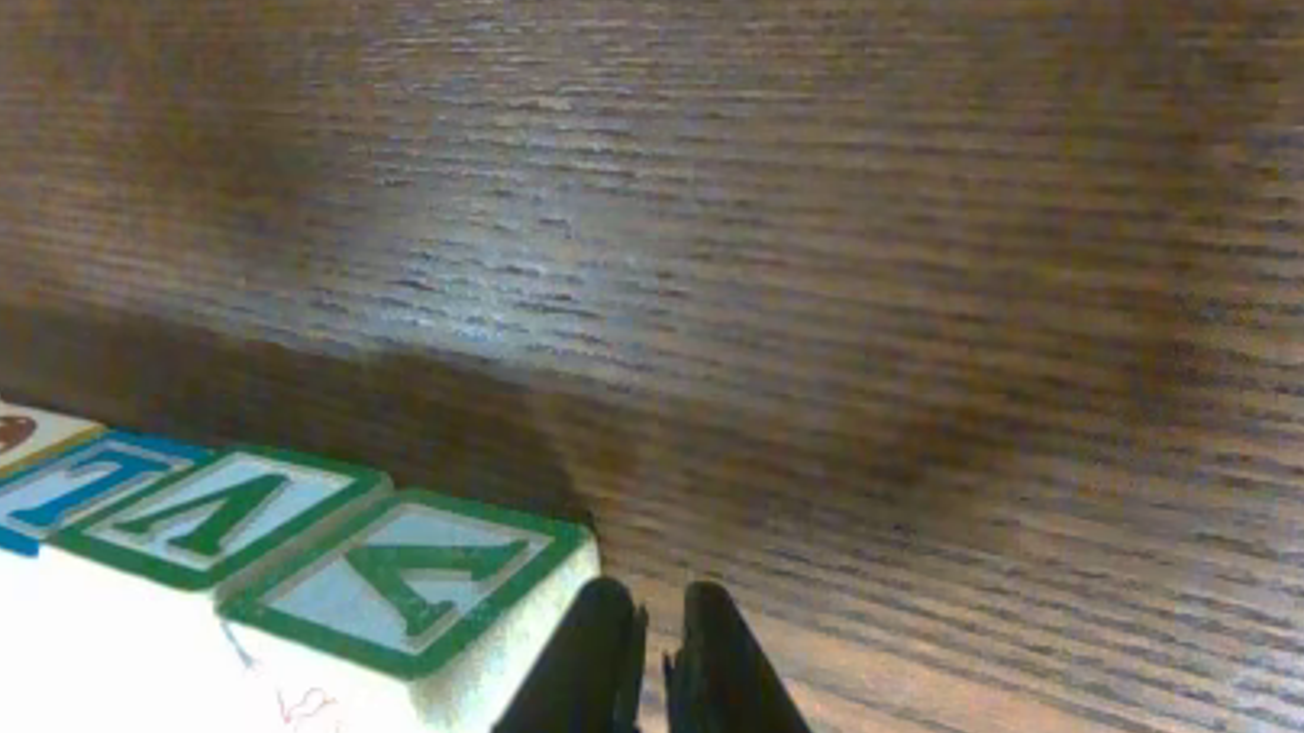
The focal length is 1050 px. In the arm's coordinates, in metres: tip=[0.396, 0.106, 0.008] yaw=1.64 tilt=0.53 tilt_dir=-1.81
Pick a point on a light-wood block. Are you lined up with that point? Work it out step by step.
Light-wood block: pixel (388, 634)
Where the gripper would land: (722, 552)
Gap right in the picture ≈ -0.023 m
Gap up in the picture ≈ -0.002 m
Picture right, in the arm's axes = (cos(yaw), sin(yaw)) = (cos(1.64), sin(1.64)) = (-0.069, 0.998)
Picture up, in the arm's axes = (-sin(yaw), cos(yaw)) = (-0.998, -0.069)
Move = gap right × picture right + gap up × picture up = -0.023 × (-0.069, 0.998) + (-0.002) × (-0.998, -0.069) = (0.004, -0.023) m
Target = tip + move = (0.396, 0.106) + (0.004, -0.023) = (0.400, 0.083) m
Distance to move = √(0.004² + (-0.023)²) = 0.023 m
Lined up (within 0.02 m)? 0.023 ≥ 0.02, so no
